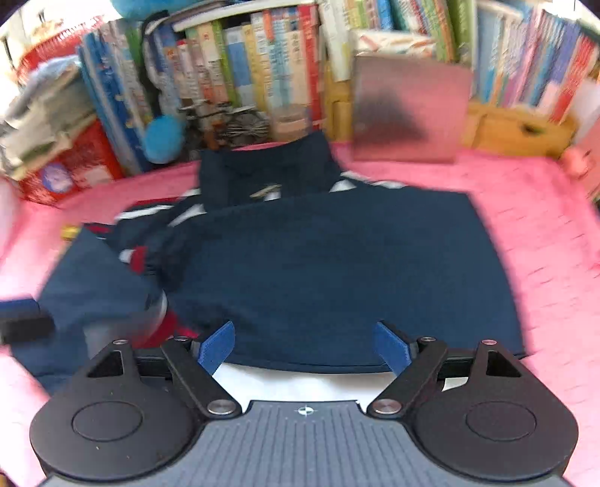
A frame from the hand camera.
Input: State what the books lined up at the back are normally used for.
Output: Reading
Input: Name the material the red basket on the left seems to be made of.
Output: Plastic
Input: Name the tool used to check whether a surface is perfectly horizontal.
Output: A spirit level
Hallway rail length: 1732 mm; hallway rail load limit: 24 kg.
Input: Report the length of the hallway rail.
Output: The hallway rail is 1732 mm long.
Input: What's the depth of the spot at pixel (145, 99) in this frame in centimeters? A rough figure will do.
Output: 33
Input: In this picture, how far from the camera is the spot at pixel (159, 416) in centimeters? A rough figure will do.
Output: 5
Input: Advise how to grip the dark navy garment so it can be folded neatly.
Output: Pinch the fabric at its edges
